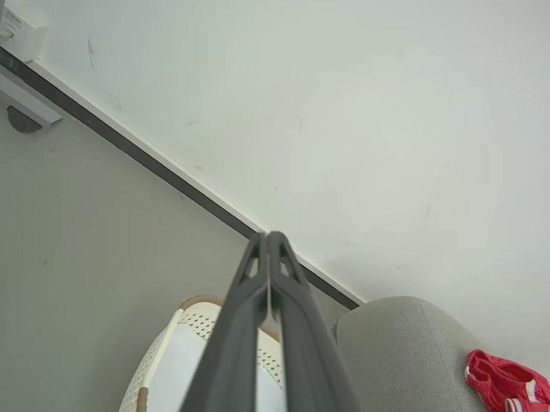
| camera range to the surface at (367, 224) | 824 mm |
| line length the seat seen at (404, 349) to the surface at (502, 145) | 525 mm |
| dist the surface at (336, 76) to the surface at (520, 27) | 353 mm |
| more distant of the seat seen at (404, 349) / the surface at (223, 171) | the surface at (223, 171) |
